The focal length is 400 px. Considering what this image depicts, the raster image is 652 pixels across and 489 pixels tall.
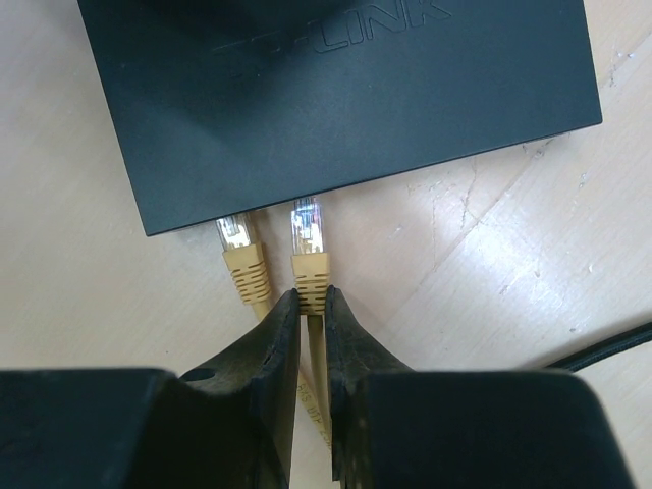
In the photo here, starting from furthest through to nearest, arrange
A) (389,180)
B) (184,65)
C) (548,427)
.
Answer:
(389,180)
(184,65)
(548,427)

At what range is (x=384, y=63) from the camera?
13.0 centimetres

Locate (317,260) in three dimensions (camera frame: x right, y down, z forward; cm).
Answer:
(-0.4, 0.4, 14.0)

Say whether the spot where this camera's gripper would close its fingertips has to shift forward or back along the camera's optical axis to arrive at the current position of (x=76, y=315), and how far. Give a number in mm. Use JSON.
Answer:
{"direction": "forward", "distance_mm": 24}

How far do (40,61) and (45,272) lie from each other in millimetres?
86

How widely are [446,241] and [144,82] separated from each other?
124 mm

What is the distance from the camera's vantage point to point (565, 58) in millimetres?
127

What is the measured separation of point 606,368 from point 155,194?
18.9cm

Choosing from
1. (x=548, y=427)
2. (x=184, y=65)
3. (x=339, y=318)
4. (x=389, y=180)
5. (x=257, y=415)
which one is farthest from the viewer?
(x=389, y=180)

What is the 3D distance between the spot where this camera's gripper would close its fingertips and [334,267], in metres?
0.021

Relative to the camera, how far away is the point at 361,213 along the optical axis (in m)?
0.161

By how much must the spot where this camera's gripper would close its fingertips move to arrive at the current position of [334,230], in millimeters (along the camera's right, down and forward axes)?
(8, -26, 13)

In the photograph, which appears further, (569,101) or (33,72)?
(33,72)

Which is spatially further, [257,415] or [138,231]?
[138,231]

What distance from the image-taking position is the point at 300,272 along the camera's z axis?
0.141 metres

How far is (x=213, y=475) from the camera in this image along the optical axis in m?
0.049

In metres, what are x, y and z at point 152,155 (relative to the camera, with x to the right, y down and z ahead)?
(-0.060, -0.031, 0.136)

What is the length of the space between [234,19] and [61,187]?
10.1cm

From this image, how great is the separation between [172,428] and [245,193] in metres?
0.108

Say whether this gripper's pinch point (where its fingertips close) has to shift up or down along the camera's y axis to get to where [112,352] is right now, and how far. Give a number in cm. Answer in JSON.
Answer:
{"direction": "down", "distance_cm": 2.7}

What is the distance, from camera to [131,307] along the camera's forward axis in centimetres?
17.1

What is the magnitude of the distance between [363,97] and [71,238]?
133 mm

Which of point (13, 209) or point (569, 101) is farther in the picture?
point (13, 209)

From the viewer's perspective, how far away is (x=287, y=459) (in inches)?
3.86

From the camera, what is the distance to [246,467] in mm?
62

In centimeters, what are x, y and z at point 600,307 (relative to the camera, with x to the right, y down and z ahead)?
(11.0, 2.4, 16.1)

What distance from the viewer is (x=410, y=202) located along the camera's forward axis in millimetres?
160
